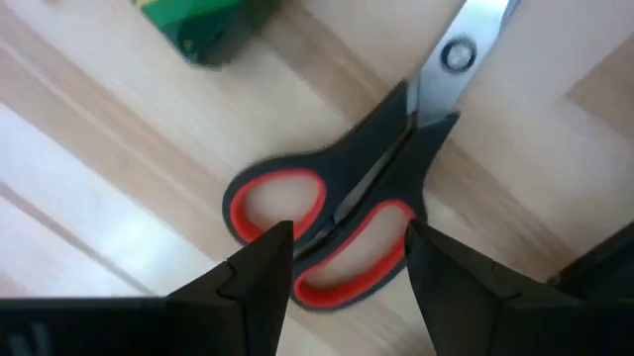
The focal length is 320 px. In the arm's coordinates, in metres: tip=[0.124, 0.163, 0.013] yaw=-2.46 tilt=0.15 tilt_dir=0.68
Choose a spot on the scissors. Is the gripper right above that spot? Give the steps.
Scissors: pixel (348, 222)
Spot straight below the gripper: (355, 203)
Error right in the picture: about -0.003 m
Error up in the picture: about -0.008 m
Picture right, in the arm's axes = (cos(yaw), sin(yaw)) = (cos(-2.46), sin(-2.46)) = (-0.777, -0.630)
Picture up, in the arm's axes = (-sin(yaw), cos(yaw)) = (0.630, -0.777)
Move = error right * picture right + error up * picture up = -0.003 * (-0.777, -0.630) + (-0.008) * (0.630, -0.777) = (-0.003, 0.008) m
New position = tip + move = (0.124, 0.163) + (-0.003, 0.008) = (0.121, 0.171) m
Distance to move = sqrt((-0.003)^2 + 0.008^2) = 0.009 m
Lined up (within 0.02 m)? 0.009 < 0.02, so yes
